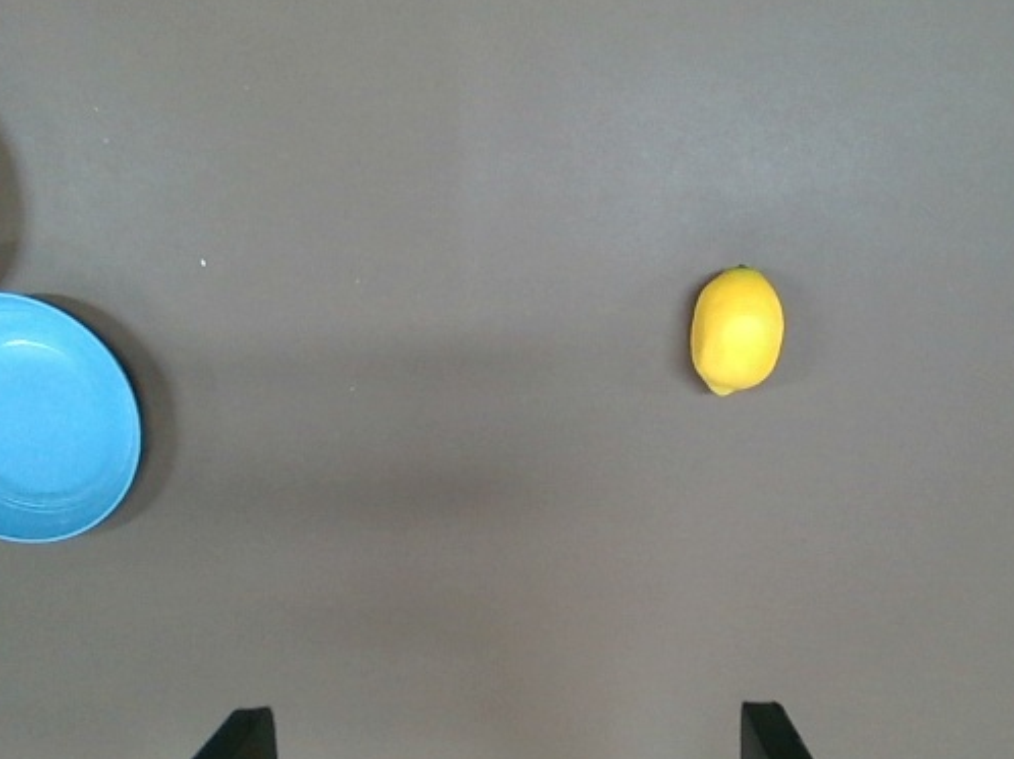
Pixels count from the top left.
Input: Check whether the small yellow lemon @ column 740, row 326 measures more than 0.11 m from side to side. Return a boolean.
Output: False
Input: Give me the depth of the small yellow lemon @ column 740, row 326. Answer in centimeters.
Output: 53.1
